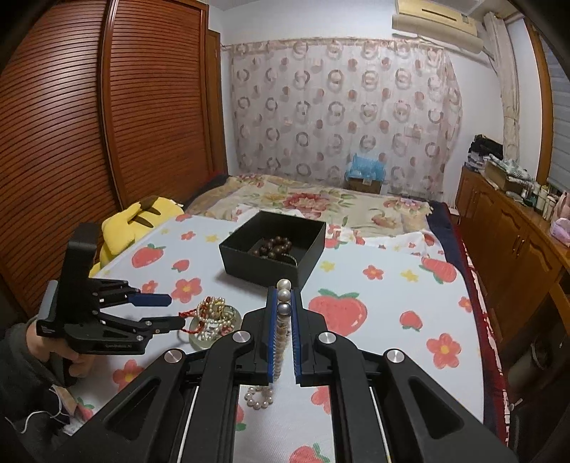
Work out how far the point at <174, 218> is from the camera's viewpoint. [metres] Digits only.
0.540

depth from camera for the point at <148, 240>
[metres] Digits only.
0.446

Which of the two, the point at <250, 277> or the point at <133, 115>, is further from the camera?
point at <133, 115>

